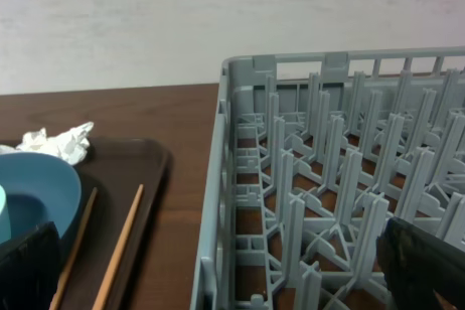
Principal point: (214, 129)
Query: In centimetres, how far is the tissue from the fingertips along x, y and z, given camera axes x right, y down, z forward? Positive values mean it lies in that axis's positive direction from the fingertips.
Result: (-18.5, -1.3, 31.4)
